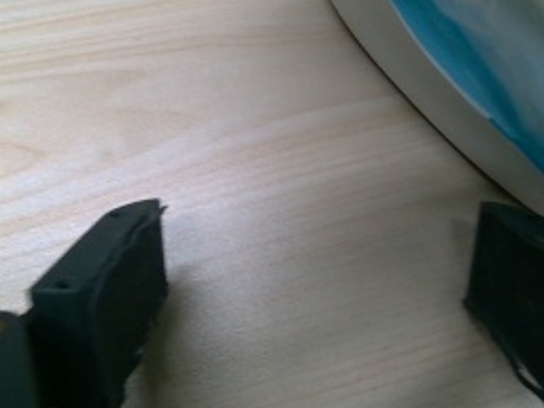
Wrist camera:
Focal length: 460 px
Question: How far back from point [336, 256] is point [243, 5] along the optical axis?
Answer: 4.8 centimetres

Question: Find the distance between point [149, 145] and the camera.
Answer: 14.5 centimetres

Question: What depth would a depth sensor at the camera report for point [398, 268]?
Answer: 13.0 centimetres

